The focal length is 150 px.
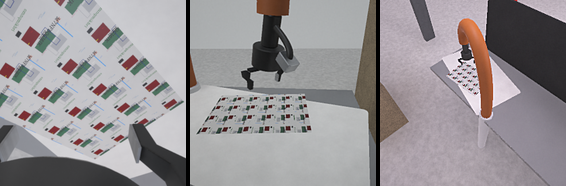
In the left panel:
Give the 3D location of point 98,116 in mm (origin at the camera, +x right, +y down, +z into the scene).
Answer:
(9, 39, 249)

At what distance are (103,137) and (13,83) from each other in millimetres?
180

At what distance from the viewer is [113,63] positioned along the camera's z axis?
0.639 feet

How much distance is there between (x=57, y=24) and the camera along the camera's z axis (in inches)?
6.30

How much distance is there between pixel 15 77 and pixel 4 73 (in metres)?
0.013

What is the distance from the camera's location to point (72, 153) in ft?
0.994

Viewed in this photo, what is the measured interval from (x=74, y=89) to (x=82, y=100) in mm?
23

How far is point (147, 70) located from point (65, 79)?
114mm

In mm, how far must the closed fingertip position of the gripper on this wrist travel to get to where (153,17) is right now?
150

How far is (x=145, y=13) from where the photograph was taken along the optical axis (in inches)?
6.45

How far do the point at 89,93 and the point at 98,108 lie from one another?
0.111 ft

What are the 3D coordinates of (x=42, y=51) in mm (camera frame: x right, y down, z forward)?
(-60, -49, 175)

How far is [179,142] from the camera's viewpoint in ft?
1.049

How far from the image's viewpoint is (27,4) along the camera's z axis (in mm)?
146

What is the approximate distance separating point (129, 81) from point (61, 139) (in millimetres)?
161

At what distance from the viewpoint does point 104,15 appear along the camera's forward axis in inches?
6.30

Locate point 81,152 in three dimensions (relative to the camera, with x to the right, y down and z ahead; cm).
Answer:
(-2.4, 12.2, 30.5)

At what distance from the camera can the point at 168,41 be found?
186 mm

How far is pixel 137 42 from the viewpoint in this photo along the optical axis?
182 millimetres
